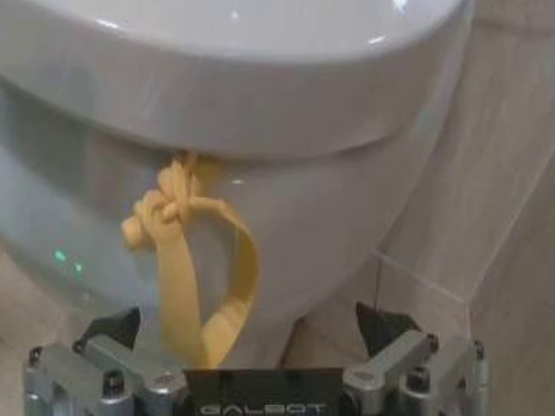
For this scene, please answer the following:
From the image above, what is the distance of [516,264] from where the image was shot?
0.757 m

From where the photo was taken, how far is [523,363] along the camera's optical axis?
0.645 metres

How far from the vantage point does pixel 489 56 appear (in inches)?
29.16

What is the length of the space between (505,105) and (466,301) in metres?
0.269

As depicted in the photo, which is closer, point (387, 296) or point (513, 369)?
point (513, 369)

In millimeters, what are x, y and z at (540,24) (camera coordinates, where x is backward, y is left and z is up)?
(-711, -396, 209)

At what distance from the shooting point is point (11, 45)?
0.561 ft

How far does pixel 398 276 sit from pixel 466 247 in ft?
0.393

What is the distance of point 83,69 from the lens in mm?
169

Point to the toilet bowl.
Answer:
(60, 203)

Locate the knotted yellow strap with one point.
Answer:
(195,275)

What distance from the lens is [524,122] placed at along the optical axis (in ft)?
2.460

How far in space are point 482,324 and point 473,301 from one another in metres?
0.055

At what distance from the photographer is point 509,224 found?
0.799 meters

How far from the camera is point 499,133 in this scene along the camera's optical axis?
0.763m

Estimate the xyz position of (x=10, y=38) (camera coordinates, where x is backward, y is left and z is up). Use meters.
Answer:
(-0.170, 0.107, 0.051)

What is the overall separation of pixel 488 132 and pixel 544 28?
137mm
